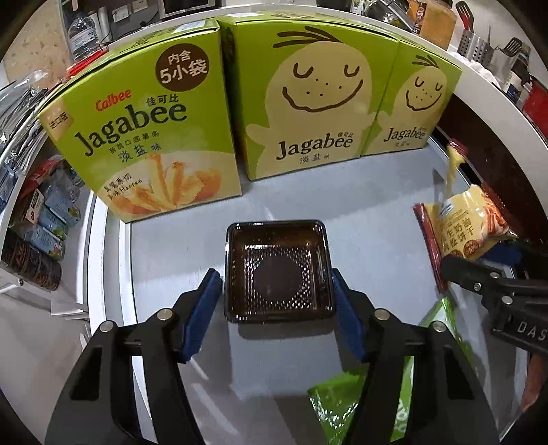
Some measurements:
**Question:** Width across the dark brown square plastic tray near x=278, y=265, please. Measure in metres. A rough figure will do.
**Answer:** 0.05 metres

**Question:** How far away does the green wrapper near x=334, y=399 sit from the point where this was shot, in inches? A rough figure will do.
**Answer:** 3 inches

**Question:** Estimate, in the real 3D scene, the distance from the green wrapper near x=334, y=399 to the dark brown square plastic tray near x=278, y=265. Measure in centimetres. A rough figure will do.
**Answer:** 8 centimetres

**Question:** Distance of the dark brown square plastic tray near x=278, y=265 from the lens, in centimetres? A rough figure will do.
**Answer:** 11 centimetres

